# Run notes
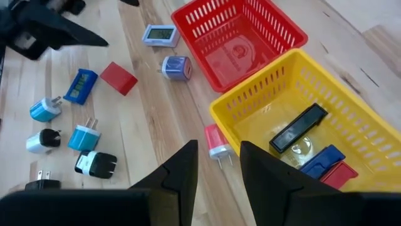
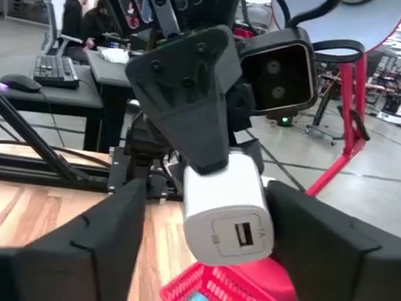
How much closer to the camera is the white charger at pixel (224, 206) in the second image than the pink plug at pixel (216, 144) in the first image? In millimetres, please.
133 millimeters
